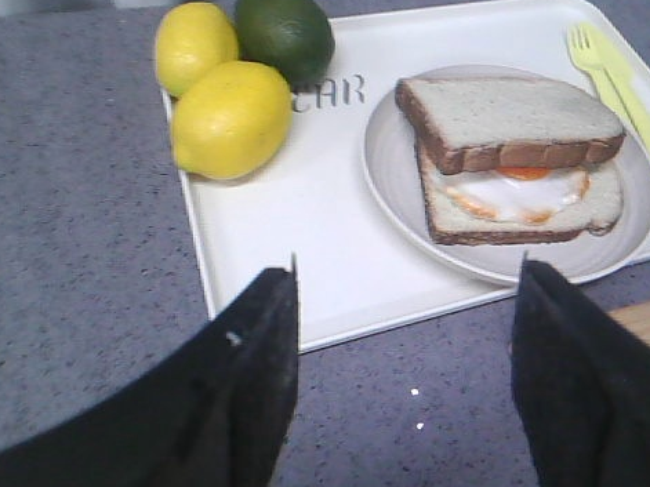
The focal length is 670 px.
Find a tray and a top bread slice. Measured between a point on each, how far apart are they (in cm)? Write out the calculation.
Tray: pixel (307, 207), depth ≈ 43.4 cm
Top bread slice: pixel (478, 124), depth ≈ 43.0 cm
Offset in the image plane ≈ 12.2 cm
Depth offset = 43.4 − 43.0 = 0.4 cm
Straight-line distance = √(offset in the image plane² + depth offset²) = √(12.2² + 0.4²) = 12.2 cm
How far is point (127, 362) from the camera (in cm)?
35.3
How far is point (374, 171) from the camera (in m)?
0.45
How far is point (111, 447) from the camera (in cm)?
6.6
